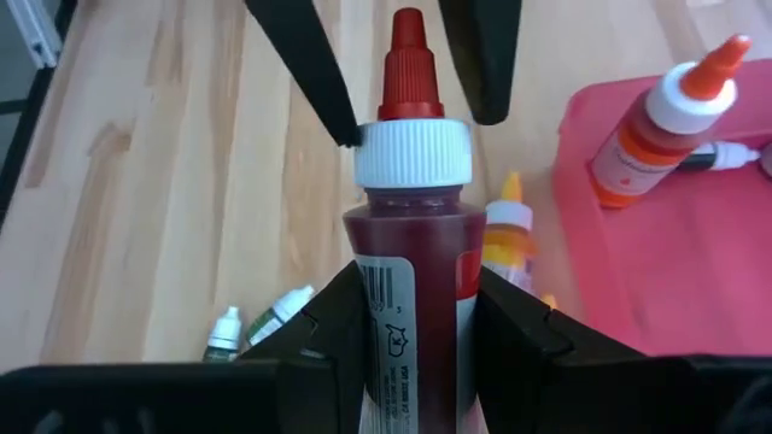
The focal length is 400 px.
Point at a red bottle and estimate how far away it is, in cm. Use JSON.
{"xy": [414, 229], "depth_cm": 7.7}
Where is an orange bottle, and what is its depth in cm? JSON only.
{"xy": [673, 113], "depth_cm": 16.2}
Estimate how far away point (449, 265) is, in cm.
7.9
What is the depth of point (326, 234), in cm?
26.5
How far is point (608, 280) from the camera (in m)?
0.180
